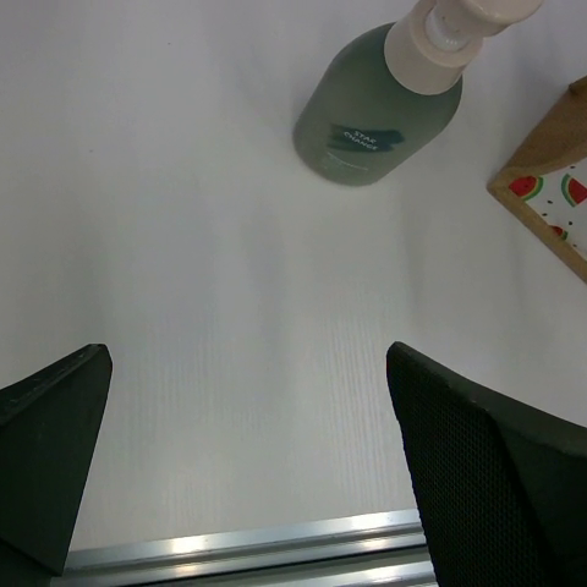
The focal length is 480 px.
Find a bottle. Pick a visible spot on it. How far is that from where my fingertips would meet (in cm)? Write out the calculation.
Where the fingertips would meet: at (244, 355), depth ≈ 14.9 cm
Bottle: at (385, 97), depth ≈ 27.5 cm
Ahead = object depth − fingertip depth = 27.5 − 14.9 = 12.6 cm
Right of the fingertips ≈ 8.3 cm
Down from the fingertips ≈ -13.3 cm
Distance = √(ahead² + right² + down²) = √(12.6² + 8.3² + (-13.3)²) = 20.1 cm
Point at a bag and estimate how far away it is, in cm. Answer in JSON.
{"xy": [561, 182], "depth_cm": 37.6}
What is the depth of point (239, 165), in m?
0.39
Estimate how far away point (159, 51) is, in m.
0.39
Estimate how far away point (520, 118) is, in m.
0.43
